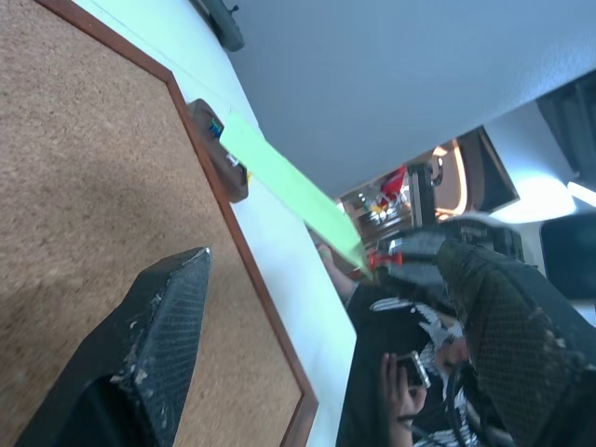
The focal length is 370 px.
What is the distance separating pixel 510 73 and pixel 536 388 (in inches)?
37.73

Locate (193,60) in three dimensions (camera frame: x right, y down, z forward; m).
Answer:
(-0.126, -0.197, 0.431)

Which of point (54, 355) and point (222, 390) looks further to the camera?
point (222, 390)

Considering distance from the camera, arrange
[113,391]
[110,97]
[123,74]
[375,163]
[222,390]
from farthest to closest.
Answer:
[375,163], [123,74], [110,97], [222,390], [113,391]

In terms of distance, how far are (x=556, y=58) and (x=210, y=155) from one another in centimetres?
89.1

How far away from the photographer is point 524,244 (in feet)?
0.615

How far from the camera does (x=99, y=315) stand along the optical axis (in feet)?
0.423

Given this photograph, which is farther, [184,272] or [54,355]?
[54,355]

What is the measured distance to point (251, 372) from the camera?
0.213 meters

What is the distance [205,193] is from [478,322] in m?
0.218

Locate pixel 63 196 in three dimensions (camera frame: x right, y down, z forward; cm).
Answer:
(-8.9, -1.1, 13.7)

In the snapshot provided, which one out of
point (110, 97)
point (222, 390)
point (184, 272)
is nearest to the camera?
point (184, 272)

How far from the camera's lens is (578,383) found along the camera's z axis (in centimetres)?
5.6

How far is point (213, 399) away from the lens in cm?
16.9

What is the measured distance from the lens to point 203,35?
0.546 metres

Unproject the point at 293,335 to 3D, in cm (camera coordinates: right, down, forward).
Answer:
(-0.5, 10.3, 34.2)

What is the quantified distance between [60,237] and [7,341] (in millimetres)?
42

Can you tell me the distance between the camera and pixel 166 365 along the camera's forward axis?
2.69 inches

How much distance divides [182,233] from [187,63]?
27.4 cm

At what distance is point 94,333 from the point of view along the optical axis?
6.2 cm

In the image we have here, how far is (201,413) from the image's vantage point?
0.157 metres

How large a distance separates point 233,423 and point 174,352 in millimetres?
124

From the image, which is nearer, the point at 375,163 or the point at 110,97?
the point at 110,97
